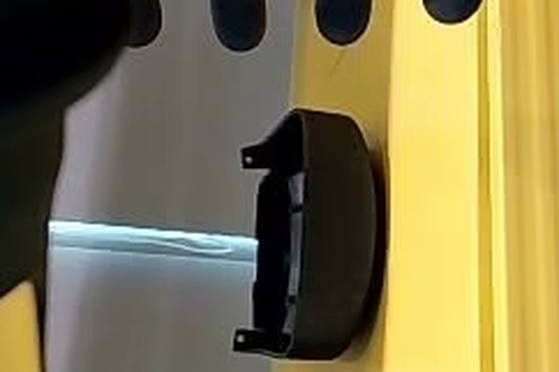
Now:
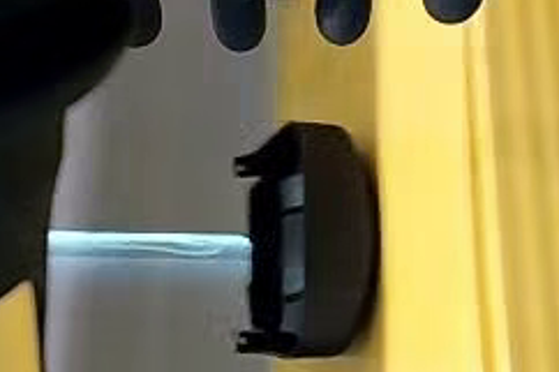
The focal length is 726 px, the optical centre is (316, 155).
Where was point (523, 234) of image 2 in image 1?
[533, 241]
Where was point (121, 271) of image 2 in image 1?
[130, 266]
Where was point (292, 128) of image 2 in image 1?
[297, 120]
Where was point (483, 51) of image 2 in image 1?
[502, 45]
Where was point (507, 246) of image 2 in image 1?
[514, 252]
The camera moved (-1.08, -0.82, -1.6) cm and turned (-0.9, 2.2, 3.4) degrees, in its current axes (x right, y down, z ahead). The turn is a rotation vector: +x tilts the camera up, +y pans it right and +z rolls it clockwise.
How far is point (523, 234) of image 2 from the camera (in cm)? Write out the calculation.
In image 1: (533, 241)
Lens distortion: small
With the camera's turn undone = (533, 241) rotated by (0.9, -2.2, -3.4) degrees = (507, 217)
Shift in y = 217 - 234 = -17 px
Pixels from centre = 217 - 155 = 62 px
Depth = (focal length * move down - pixels from centre * move ahead) / shift = (726 * (-0.82) - 62 * (-1.6)) / (-17) = (-595.32 - (-99.2)) / (-17) = -496.12 / (-17) = 29.2 cm
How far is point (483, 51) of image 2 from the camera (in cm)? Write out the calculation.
In image 1: (502, 45)
Lens distortion: small
With the camera's turn undone = (502, 45) rotated by (0.9, -2.2, -3.4) degrees = (466, 24)
Shift in y = 24 - 51 = -27 px
Pixels from centre = 24 - 155 = -131 px
Depth = (focal length * move down - pixels from centre * move ahead) / shift = (726 * (-0.82) - (-131) * (-1.6)) / (-27) = (-595.32 - 209.6) / (-27) = -804.92 / (-27) = 29.8 cm
